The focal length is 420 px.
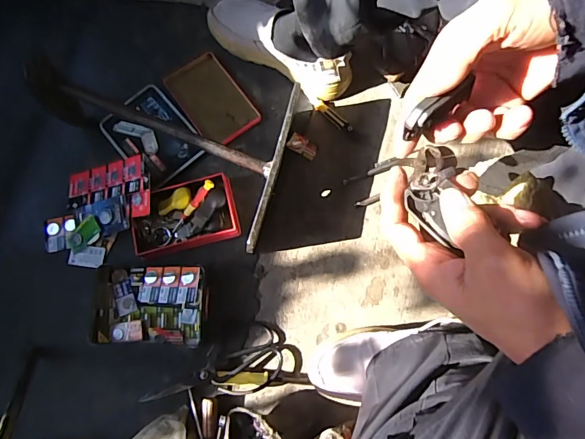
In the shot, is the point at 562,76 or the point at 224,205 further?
the point at 224,205

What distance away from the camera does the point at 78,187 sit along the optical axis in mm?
642

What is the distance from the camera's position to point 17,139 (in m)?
0.674

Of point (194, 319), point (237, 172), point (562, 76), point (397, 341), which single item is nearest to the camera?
point (562, 76)

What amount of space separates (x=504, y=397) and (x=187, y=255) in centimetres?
47.2

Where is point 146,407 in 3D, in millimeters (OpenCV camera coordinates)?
(-197, 253, 565)

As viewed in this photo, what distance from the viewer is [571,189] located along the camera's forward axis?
336 millimetres

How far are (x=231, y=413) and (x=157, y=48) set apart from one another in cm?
58.8

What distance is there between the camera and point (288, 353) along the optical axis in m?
0.603

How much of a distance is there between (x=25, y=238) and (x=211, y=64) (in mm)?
406

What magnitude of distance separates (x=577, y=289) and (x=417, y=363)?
0.313 meters

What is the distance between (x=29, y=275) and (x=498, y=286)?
65.8 centimetres

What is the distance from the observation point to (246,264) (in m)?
0.631

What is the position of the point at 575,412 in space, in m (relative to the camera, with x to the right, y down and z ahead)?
(0.141, 0.096, 0.213)

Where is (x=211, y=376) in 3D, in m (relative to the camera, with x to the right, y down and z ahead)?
(-0.110, 0.213, 0.570)

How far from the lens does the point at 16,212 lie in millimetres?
663

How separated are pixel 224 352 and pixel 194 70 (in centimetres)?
45.2

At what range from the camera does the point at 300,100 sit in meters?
0.693

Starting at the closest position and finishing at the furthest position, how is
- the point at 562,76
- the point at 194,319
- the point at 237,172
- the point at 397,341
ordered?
the point at 562,76 < the point at 397,341 < the point at 194,319 < the point at 237,172

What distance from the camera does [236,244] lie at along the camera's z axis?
2.079 ft

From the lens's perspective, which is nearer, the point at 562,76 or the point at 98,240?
the point at 562,76

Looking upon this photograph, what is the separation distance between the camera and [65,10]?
2.384 ft

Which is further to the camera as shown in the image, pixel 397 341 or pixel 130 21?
pixel 130 21
